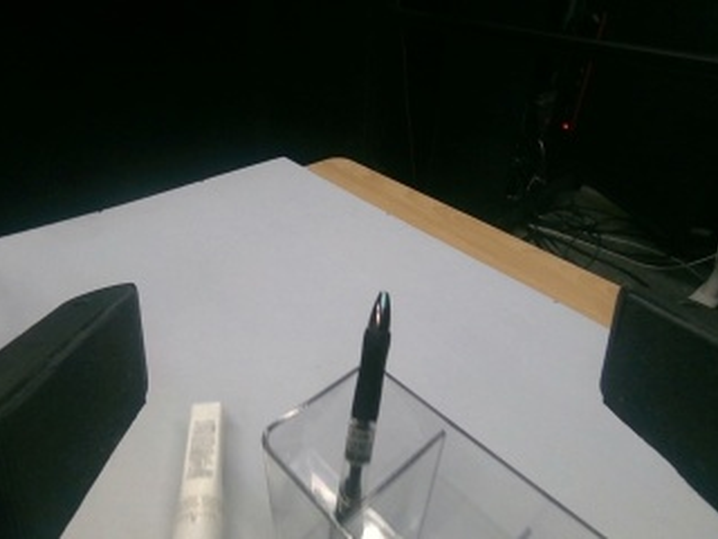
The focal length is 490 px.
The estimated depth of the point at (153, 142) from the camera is 97.7 centimeters.
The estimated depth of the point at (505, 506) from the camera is 18.8 centimeters.
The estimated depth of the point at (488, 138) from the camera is 158.0 centimeters.
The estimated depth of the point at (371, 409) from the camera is 20.7 centimeters.
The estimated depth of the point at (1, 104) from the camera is 74.9 centimeters.
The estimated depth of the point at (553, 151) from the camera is 198.5 centimeters.
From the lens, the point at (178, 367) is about 34.0 centimeters away.
